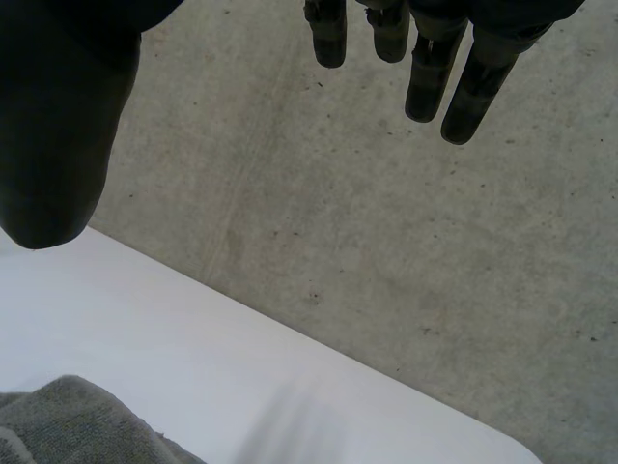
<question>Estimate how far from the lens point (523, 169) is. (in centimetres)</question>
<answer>It's 59.3 cm away.</answer>
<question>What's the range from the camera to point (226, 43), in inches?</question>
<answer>27.0 in from the camera.</answer>
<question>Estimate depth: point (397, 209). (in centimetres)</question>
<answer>Approximately 64.5 cm.</answer>
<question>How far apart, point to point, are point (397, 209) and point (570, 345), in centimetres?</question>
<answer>I get 34.9 cm.</answer>
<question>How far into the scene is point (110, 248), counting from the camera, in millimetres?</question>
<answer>Close to 739 mm.</answer>
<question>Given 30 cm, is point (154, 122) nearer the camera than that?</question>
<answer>No.</answer>
